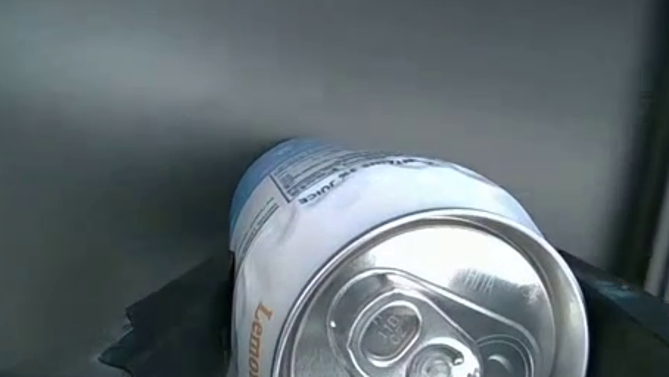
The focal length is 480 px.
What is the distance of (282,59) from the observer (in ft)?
0.556

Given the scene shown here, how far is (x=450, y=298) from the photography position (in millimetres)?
77

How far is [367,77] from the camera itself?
17.6 cm

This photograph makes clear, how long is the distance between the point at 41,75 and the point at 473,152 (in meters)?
0.155

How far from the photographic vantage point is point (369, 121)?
7.02 inches

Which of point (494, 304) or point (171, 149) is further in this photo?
point (171, 149)

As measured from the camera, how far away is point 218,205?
0.561 ft

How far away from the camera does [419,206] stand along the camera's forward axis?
0.242 ft

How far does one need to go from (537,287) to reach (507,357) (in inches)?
0.51

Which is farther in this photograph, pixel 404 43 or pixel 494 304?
pixel 404 43

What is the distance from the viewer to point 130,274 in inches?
6.62

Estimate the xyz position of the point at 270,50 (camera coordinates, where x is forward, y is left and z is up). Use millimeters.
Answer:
(168, 23, 48)

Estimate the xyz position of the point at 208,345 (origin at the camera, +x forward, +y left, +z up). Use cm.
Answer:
(8.7, 2.3, -2.9)

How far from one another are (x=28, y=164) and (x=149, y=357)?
12.2 cm

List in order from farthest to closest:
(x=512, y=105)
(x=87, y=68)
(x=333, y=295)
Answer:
(x=512, y=105) > (x=87, y=68) > (x=333, y=295)

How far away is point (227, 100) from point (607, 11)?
0.499 feet

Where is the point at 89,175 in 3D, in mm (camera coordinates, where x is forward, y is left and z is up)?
(161, 83, 4)

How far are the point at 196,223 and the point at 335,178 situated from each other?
0.099 m

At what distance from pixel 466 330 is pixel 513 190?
12.7 centimetres

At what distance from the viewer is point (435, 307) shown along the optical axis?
0.251 feet

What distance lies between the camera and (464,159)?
0.615 feet

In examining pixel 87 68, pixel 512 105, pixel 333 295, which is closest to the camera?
pixel 333 295

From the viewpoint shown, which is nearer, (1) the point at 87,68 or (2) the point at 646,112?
(1) the point at 87,68
